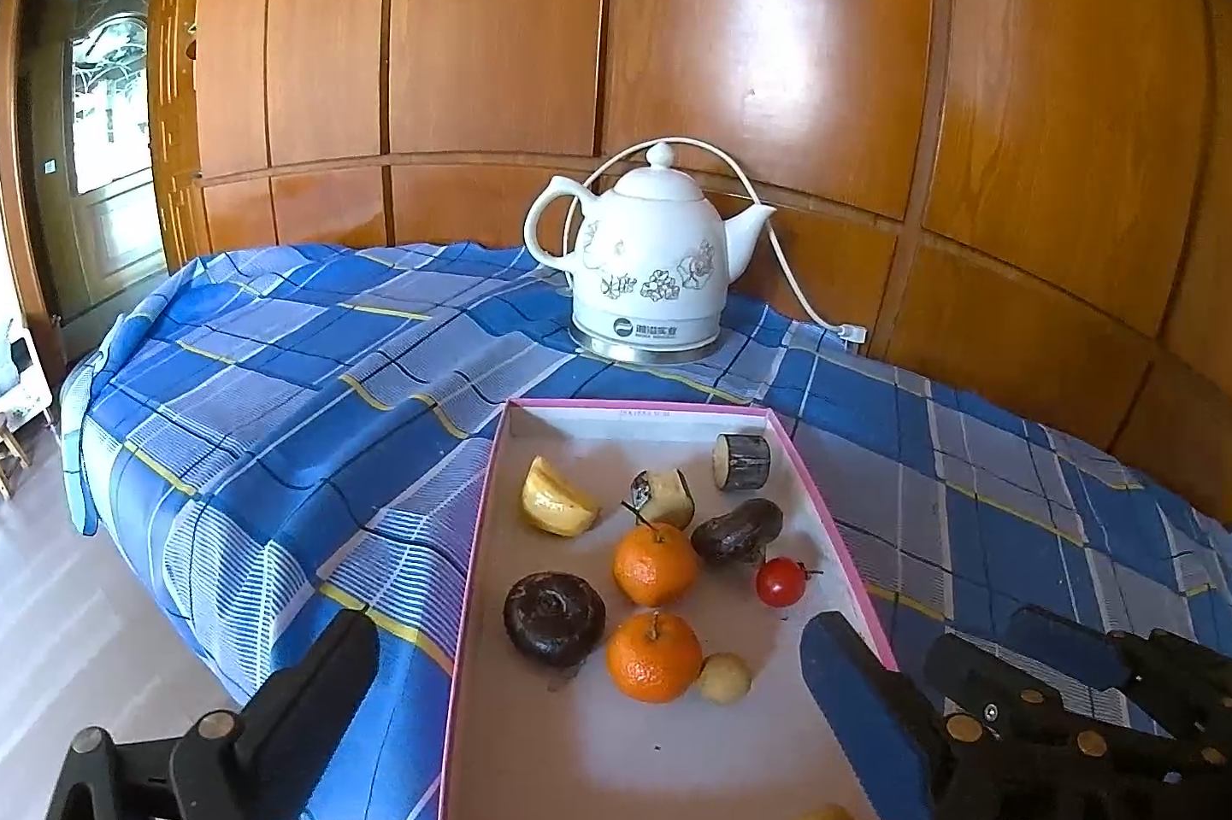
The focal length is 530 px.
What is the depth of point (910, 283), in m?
0.499
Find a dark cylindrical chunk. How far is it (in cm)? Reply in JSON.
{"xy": [741, 464], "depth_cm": 30.8}
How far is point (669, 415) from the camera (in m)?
0.361
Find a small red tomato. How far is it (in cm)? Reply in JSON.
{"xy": [781, 583], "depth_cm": 24.5}
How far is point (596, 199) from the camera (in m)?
0.446
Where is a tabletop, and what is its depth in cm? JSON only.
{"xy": [292, 379], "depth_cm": 43.5}
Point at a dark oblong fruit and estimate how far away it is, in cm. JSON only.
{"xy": [736, 530], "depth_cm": 25.0}
